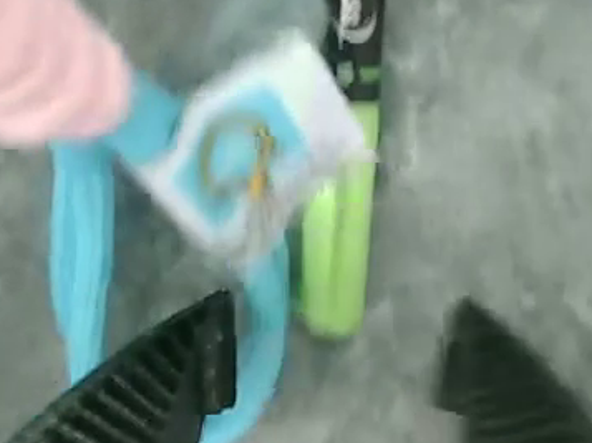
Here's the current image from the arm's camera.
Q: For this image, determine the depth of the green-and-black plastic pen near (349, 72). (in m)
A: 0.120
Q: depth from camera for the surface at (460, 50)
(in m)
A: 0.123
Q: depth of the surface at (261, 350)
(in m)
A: 0.138
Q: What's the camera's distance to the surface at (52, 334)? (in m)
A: 0.139
